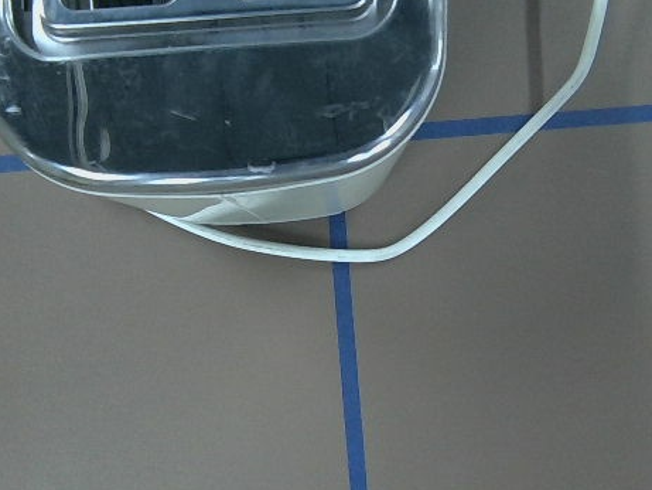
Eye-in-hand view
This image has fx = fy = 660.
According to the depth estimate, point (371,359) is 0.385 m from the camera.
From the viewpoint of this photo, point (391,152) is 0.213 m away.
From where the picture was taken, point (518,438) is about 0.382 m away.
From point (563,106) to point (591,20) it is 0.052 m.
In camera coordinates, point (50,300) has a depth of 0.389 m.
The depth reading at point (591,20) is 0.382 m.
